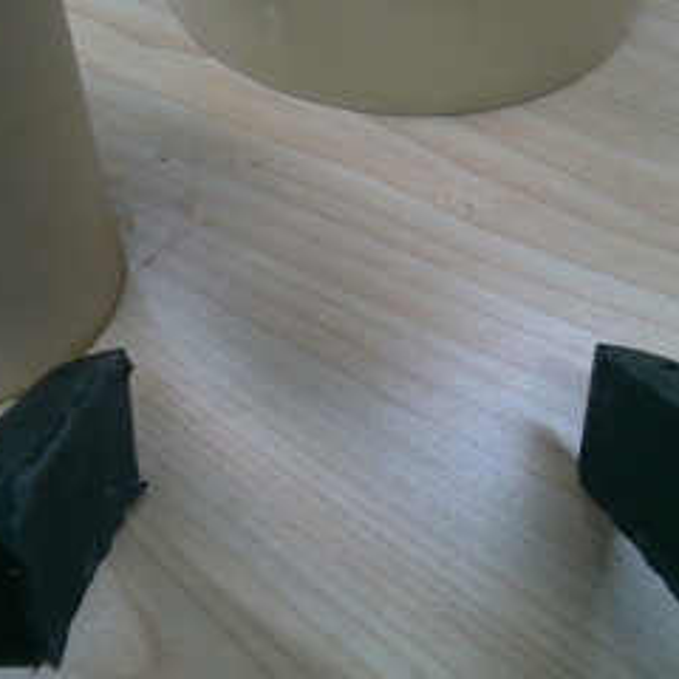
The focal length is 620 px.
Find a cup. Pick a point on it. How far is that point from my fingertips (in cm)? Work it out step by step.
Where the fingertips would meet: at (355, 375), depth ≈ 11.2 cm
Cup: at (363, 55), depth ≈ 13.5 cm
Forward = object depth - fingertip depth = 13.5 - 11.2 = 2.3 cm
Right of the fingertips ≈ 0.4 cm
Down from the fingertips ≈ -6.9 cm
Total distance = √(forward² + right² + down²) = √(2.3² + 0.4² + (-6.9)²) = 7.3 cm
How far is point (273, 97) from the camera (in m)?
0.15
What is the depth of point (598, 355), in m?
0.09
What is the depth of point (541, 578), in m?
0.10
